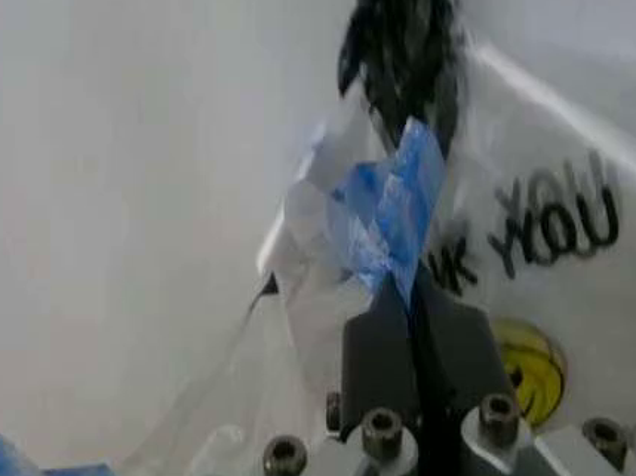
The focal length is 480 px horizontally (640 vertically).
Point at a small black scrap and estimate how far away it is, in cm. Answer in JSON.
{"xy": [399, 45], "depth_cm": 33.8}
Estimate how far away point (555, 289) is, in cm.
33.9
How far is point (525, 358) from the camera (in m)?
0.36
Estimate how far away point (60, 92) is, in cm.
52.8
